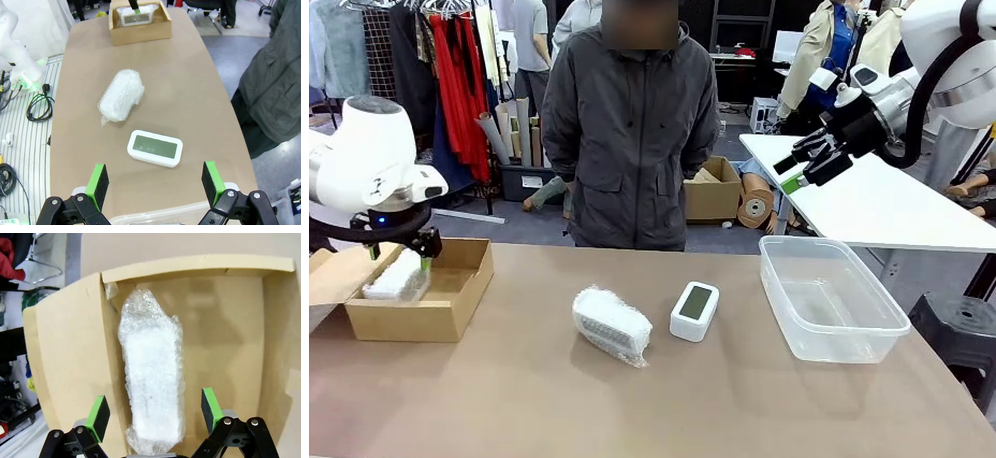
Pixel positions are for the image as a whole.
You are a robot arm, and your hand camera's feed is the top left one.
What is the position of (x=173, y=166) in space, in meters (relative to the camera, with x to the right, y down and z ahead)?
(0.056, 0.132, 0.424)

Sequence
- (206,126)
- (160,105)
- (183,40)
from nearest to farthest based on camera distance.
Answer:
(206,126)
(160,105)
(183,40)

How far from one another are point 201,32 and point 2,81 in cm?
219.4

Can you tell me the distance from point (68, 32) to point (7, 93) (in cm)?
139.4

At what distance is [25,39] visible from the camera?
4.982 ft

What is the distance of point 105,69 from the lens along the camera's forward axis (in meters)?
0.637

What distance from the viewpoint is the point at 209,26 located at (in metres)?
2.186

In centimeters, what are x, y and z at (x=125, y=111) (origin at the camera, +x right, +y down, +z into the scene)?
(-7.0, -0.1, 50.1)

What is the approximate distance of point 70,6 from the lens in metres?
2.518

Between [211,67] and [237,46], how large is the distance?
1.776 metres

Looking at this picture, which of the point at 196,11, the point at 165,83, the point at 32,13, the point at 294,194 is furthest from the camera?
the point at 196,11

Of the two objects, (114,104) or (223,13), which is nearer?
(114,104)

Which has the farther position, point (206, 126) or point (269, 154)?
point (269, 154)

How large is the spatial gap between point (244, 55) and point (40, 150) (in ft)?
7.328

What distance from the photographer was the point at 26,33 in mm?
1476

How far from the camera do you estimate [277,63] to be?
0.458 m

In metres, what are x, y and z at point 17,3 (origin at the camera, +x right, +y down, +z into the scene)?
(-1.284, -1.068, 1.129)

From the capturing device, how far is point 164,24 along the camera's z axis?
0.638 meters

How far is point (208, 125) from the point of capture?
51.3cm

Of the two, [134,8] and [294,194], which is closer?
[134,8]

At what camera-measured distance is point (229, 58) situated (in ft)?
6.153

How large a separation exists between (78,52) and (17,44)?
31.1 centimetres

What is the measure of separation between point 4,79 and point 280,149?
2.279 m
